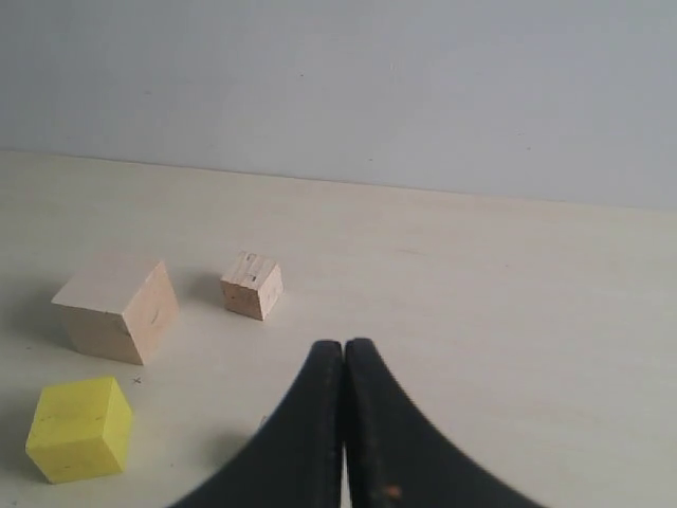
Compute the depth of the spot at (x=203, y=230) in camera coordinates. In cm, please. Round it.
71 centimeters
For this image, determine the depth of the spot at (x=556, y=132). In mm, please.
665 millimeters
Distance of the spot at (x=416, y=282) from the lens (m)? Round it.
0.62 meters
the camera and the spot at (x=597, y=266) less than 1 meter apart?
yes
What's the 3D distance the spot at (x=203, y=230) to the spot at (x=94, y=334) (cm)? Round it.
22 centimeters
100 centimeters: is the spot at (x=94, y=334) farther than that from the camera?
no
